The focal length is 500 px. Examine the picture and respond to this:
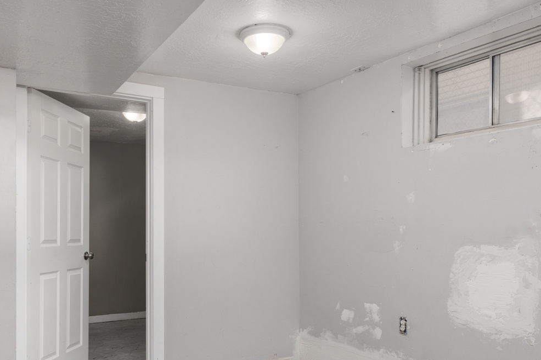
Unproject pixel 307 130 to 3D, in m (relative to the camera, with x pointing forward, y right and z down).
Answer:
(4.18, 0.29, -0.39)

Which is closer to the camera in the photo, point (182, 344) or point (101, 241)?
point (182, 344)

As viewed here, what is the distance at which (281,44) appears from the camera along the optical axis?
9.59 feet

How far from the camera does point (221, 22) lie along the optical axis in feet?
9.08

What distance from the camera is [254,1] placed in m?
2.52

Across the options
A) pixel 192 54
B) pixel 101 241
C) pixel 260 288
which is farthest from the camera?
pixel 101 241

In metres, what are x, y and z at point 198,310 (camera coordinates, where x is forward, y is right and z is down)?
(3.67, -0.54, 0.98)

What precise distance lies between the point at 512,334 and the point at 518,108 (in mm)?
1207

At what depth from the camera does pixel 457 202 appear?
2971 millimetres

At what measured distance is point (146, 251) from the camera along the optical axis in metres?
3.59

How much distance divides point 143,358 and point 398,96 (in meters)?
3.00

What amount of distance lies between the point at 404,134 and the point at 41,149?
2.40 m

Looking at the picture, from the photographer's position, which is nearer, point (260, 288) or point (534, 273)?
point (534, 273)

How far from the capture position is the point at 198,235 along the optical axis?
147 inches

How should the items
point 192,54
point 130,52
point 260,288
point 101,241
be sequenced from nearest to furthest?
point 130,52 < point 192,54 < point 260,288 < point 101,241

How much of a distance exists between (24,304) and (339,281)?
219 cm

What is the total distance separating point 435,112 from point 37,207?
2.68 meters

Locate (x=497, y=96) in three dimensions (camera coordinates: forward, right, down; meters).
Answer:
(2.98, 1.28, -0.46)

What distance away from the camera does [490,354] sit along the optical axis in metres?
2.71

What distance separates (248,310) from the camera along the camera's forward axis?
3.89 meters

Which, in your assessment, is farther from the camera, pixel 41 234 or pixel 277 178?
pixel 277 178

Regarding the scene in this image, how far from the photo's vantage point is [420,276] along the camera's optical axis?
3155 mm

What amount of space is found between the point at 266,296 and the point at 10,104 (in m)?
2.31
